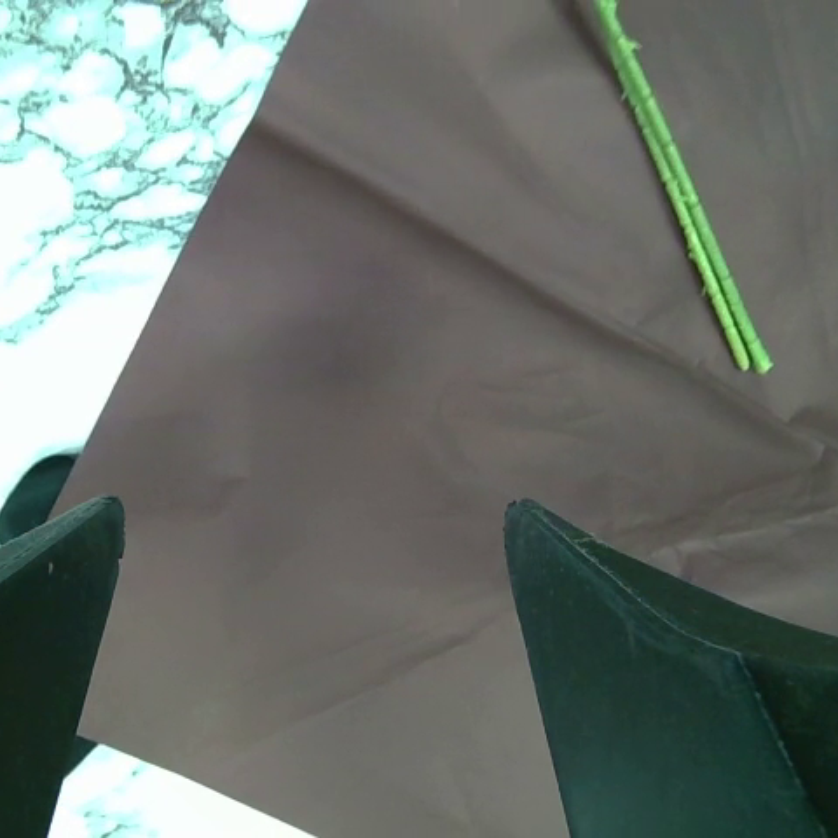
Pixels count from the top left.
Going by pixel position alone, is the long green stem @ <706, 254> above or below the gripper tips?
above
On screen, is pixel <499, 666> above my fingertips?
no
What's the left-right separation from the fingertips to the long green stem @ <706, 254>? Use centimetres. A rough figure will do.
right 18 cm
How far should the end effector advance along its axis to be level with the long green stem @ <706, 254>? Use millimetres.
~185 mm
